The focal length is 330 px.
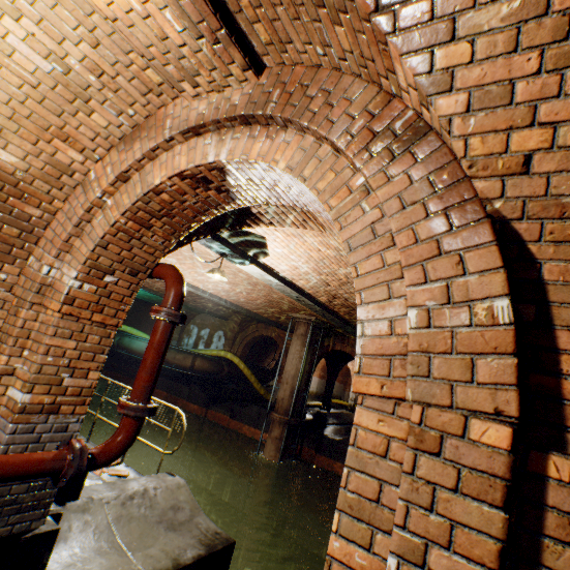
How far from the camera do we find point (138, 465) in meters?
18.4

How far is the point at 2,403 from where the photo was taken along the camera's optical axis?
10.9ft

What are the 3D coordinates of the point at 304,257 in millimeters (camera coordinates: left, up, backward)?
(-403, 552, -6590)

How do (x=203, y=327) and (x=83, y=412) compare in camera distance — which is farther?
(x=203, y=327)

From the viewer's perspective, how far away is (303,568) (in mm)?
12379

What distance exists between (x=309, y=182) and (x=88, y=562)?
458 centimetres

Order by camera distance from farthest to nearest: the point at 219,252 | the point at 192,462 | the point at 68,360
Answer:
the point at 192,462
the point at 219,252
the point at 68,360

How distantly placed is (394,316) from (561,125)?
1005 mm

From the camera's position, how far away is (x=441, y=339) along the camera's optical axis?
4.35 feet

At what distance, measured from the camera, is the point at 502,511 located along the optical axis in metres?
1.07

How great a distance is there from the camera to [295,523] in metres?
13.8

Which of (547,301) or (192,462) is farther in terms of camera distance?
(192,462)

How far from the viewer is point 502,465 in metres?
1.11

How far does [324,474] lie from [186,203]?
45.1 ft

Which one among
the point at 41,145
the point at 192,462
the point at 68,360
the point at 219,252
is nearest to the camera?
the point at 41,145

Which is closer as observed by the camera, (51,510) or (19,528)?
(19,528)

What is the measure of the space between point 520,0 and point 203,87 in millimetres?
2301

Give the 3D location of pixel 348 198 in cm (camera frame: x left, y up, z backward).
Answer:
(-38, 52, -199)

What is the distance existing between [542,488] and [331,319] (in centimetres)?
952

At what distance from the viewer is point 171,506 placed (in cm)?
498

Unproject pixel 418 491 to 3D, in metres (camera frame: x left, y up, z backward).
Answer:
(-0.51, -0.78, -1.21)

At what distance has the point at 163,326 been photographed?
3.63 metres

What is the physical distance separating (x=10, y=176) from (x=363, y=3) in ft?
11.4
